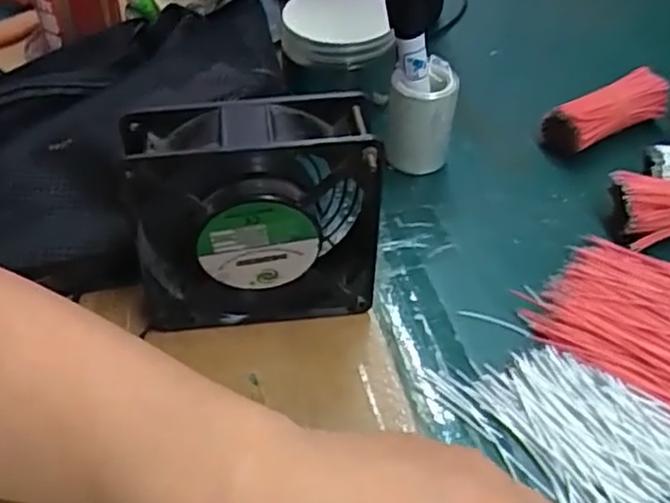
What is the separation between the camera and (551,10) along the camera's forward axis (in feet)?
3.282

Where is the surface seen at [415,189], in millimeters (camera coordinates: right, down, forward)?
(53, -42, 464)

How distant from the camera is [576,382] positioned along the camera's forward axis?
1.165 ft

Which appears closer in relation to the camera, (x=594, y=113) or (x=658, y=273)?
(x=658, y=273)

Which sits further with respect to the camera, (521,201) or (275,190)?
(521,201)

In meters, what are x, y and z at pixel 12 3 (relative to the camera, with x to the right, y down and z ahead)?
(-0.295, -0.227, 0.603)

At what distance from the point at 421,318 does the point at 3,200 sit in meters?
0.252

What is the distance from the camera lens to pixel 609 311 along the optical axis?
1.250 ft

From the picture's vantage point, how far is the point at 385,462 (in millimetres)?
229

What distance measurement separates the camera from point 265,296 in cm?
37.7

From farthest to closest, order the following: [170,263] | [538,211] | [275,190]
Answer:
[538,211], [170,263], [275,190]

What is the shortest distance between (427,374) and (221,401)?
0.487 ft

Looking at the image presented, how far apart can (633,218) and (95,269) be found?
0.311 metres

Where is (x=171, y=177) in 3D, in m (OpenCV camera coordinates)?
(-0.074, -0.033, 0.303)

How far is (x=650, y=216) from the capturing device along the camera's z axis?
412mm

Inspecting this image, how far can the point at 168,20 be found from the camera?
0.482m

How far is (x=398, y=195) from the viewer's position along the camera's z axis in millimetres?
463

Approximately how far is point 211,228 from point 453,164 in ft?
0.704

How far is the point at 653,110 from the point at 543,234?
13.5 cm

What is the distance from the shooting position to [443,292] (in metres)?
0.401

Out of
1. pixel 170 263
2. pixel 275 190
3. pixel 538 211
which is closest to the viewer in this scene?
pixel 275 190

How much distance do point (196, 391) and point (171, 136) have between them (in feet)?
0.435

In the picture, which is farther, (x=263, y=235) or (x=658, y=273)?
(x=658, y=273)
